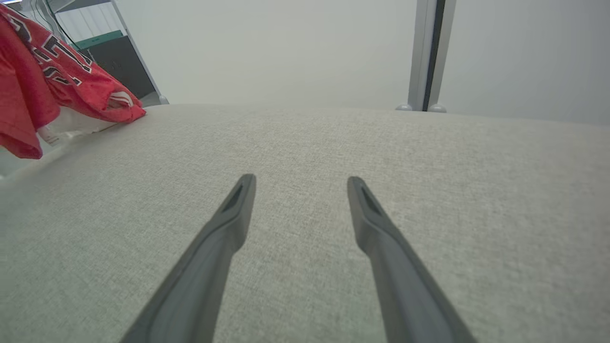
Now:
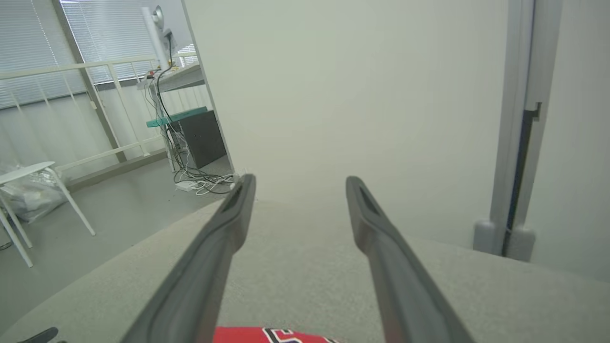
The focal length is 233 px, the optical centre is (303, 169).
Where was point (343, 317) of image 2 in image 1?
[243, 156]
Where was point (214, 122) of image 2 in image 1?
[131, 49]
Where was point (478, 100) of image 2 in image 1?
out of view
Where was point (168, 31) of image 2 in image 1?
out of view
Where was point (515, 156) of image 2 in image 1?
[431, 31]
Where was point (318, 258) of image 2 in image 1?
[229, 125]
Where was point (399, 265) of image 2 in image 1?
on the gripper
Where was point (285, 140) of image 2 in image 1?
[208, 44]
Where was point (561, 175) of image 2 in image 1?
[469, 45]
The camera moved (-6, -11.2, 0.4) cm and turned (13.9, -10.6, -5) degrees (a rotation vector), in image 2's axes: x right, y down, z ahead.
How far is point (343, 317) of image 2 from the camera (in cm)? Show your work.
Match in image 1: (243, 156)
Lens distortion: small
Corrected for the turn = (243, 156) rotated by (-13.9, 10.6, 5) degrees = (286, 209)
Parallax in y = 209 - 317 = -108 px
Pixels from centre = 209 - 169 = 40 px
Depth = (focal length * move down - pixels from centre * move ahead) / parallax = (233 * (-11.2) - 40 * 0.4) / (-108) = (-2609.6 - 16) / (-108) = -2625.6 / (-108) = 24.3 cm
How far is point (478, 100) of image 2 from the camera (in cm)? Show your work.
Match in image 1: out of view, so can't triangulate
Estimated depth: about 43.7 cm
